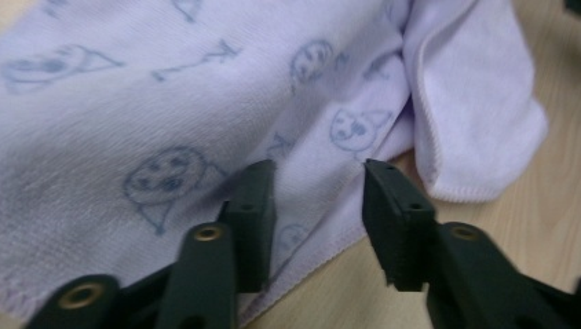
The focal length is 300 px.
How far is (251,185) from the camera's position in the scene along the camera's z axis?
8.4 cm

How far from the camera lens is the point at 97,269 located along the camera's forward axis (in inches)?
3.21

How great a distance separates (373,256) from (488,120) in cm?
8.3

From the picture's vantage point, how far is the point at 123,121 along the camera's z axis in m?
0.077

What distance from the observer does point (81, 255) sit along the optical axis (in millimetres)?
79

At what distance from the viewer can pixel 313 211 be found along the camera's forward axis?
0.330 feet

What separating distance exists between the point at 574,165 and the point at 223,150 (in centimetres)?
21.2

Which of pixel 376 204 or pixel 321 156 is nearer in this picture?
pixel 376 204

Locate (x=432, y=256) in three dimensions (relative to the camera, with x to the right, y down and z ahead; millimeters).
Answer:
(32, 21, 66)

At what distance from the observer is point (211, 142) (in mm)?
87

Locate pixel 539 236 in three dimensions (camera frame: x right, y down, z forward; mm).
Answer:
(123, 35, 147)

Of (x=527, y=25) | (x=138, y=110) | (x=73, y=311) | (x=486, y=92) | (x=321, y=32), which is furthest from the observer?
(x=527, y=25)

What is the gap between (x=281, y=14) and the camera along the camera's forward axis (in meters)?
0.106

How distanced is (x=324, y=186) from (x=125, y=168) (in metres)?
0.060

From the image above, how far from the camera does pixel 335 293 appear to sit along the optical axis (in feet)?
0.368

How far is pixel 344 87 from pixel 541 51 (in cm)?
22.1

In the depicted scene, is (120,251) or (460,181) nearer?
(120,251)

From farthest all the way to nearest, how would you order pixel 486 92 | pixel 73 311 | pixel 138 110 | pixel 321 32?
pixel 486 92 → pixel 321 32 → pixel 138 110 → pixel 73 311

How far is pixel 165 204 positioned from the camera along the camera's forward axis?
0.287ft

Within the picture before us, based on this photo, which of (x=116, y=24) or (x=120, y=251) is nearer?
(x=120, y=251)

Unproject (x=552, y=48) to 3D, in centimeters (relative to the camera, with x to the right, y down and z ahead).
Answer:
(22.2, -9.8, 25.1)

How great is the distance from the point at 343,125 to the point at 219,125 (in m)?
0.056

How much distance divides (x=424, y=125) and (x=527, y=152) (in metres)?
0.057
